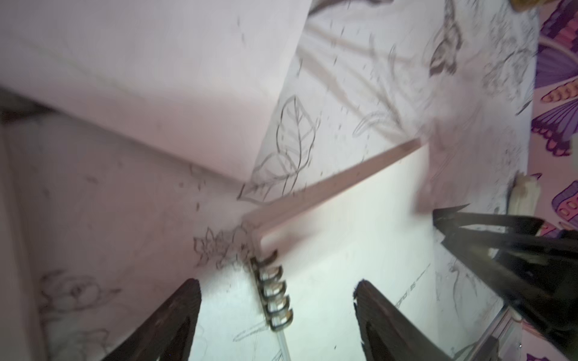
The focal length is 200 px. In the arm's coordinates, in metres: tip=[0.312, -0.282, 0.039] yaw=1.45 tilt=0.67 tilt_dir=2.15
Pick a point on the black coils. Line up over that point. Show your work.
Black coils: at (274, 297)
Spot straight below the gripper: (259, 270)
Offset right in the image ≈ 0.009 m
Offset up in the image ≈ -0.017 m
Image right, in the arm's axes = (cos(yaw), sin(yaw)) = (cos(1.45), sin(1.45)) = (0.121, 0.993)
Image up, in the arm's axes = (-sin(yaw), cos(yaw)) = (-0.993, 0.121)
Move = offset right × image right + offset up × image up = 0.009 × (0.121, 0.993) + (-0.017) × (-0.993, 0.121) = (0.018, 0.007) m
New position = tip + move = (0.312, -0.282) + (0.018, 0.007) = (0.330, -0.275) m
Distance to move = √(0.018² + 0.007²) = 0.019 m
Lined up already (within 0.02 m)? 0.019 < 0.02, so yes
